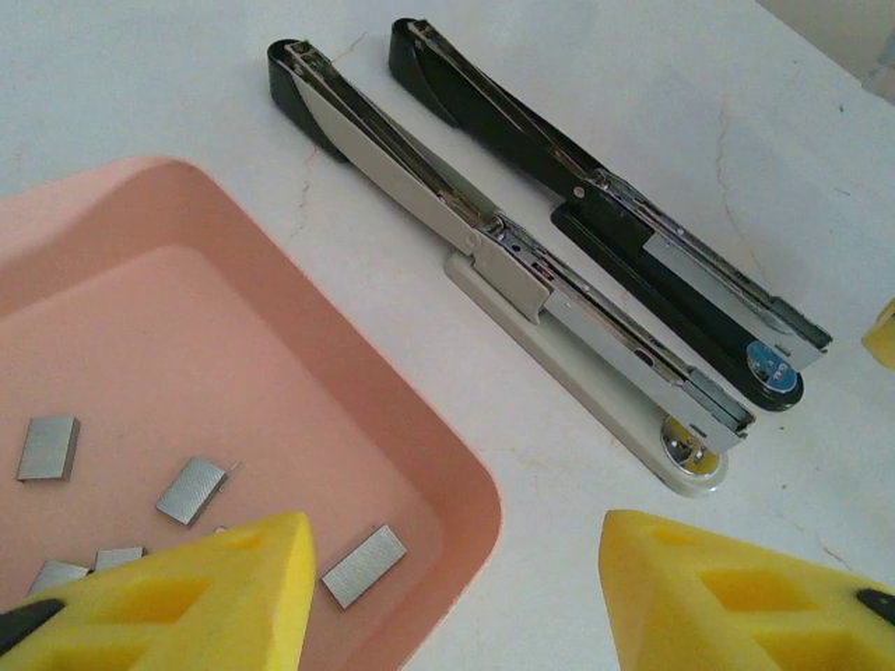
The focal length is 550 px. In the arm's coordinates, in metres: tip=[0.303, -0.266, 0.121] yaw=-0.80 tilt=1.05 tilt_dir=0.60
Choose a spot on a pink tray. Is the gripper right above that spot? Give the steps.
Pink tray: at (160, 322)
Spot straight below the gripper: (372, 611)
Offset right in the image ≈ -0.087 m
Offset up in the image ≈ 0.094 m
Image right, in the arm's axes = (cos(yaw), sin(yaw)) = (cos(-0.80), sin(-0.80)) = (0.697, -0.717)
Image up, in the arm's axes = (-sin(yaw), cos(yaw)) = (0.717, 0.697)
Move = offset right · image right + offset up · image up = -0.087 · (0.697, -0.717) + 0.094 · (0.717, 0.697) = (0.007, 0.128) m
New position = tip + move = (0.303, -0.266) + (0.007, 0.128) = (0.310, -0.138) m
Distance to move = √(0.007² + 0.128²) = 0.128 m
Lined up (within 0.02 m)? 0.128 ≥ 0.02, so no
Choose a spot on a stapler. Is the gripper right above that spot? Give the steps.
Stapler: at (744, 329)
Spot straight below the gripper: (372, 611)
Offset right in the image ≈ 0.168 m
Offset up in the image ≈ 0.123 m
Image right, in the arm's axes = (cos(yaw), sin(yaw)) = (cos(-0.80), sin(-0.80)) = (0.697, -0.717)
Image up, in the arm's axes = (-sin(yaw), cos(yaw)) = (0.717, 0.697)
Move = offset right · image right + offset up · image up = 0.168 · (0.697, -0.717) + 0.123 · (0.717, 0.697) = (0.205, -0.035) m
New position = tip + move = (0.303, -0.266) + (0.205, -0.035) = (0.508, -0.301) m
Distance to move = √(0.205² + (-0.035)²) = 0.208 m
Lined up (within 0.02 m)? 0.208 ≥ 0.02, so no
